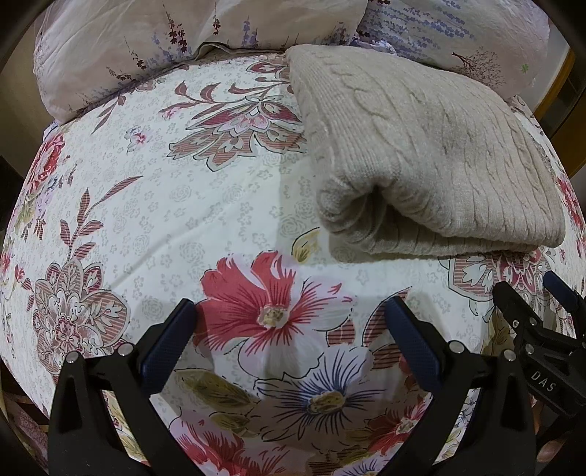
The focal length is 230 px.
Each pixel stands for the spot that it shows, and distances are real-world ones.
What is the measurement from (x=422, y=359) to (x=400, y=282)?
58 mm

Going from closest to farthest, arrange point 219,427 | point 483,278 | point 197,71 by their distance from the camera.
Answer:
point 219,427 < point 483,278 < point 197,71

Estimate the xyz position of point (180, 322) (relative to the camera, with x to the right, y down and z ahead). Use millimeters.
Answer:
(-53, 36, 92)

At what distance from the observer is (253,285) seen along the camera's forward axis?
120 mm

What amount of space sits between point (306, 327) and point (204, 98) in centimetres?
22.9

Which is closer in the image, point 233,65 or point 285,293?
point 285,293

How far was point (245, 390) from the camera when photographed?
100 millimetres

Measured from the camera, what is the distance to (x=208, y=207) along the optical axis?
13.7cm

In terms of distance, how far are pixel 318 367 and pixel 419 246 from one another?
8.7 cm

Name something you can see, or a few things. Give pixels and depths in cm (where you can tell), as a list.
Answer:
- bed [183, 220]: 13.3 cm
- pillows [147, 48]
- beige knit sweater [421, 157]

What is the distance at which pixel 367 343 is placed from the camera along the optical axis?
11.0 centimetres

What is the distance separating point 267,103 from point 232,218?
0.121 meters

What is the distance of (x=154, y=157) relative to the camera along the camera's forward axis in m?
0.154

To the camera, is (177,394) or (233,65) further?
(233,65)

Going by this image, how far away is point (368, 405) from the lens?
98 millimetres

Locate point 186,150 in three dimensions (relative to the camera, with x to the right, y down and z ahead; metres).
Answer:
(-0.086, -0.076, 0.156)

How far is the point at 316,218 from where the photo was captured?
0.445 ft

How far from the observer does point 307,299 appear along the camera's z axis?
119 mm
